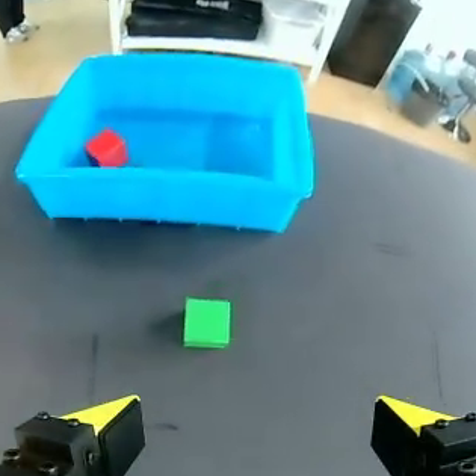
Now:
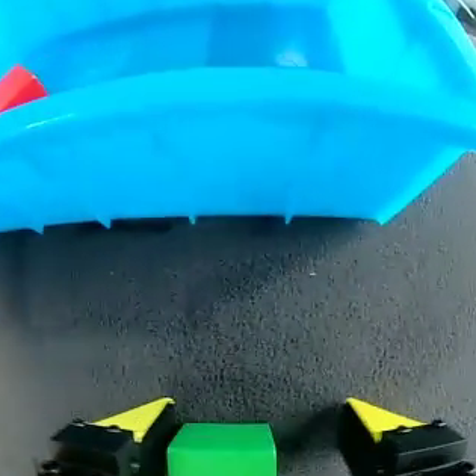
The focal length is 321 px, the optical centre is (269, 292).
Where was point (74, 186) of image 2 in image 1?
[155, 201]
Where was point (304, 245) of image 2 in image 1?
[241, 242]
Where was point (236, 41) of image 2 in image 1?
[219, 138]
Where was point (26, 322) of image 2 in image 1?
[103, 263]
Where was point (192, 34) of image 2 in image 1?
[197, 129]
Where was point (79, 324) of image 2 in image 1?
[136, 264]
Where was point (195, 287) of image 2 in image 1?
[195, 253]
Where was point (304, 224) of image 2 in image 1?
[245, 231]
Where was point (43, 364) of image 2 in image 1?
[111, 283]
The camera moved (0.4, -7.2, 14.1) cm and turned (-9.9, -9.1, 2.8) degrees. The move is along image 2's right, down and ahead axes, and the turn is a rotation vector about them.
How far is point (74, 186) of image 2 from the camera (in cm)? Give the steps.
Same point in image 1: (155, 201)
Lens distortion: too large to triangulate
Estimated depth ≈ 7.9 cm
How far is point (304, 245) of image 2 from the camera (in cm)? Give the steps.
Same point in image 1: (241, 242)
Lens distortion: small
Without the rotation = (241, 242) rotated by (9.9, 9.1, -2.8) degrees = (288, 183)
Shift in y = 183 - 245 = -62 px
Pixels from centre = 183 - 292 = -109 px
Depth = (focal length × move down - pixels from centre × move ahead) / shift = (321 × (-7.2) - (-109) × 14.1) / (-62) = (-2311.2 - (-1536.9)) / (-62) = -774.3 / (-62) = 12.5 cm
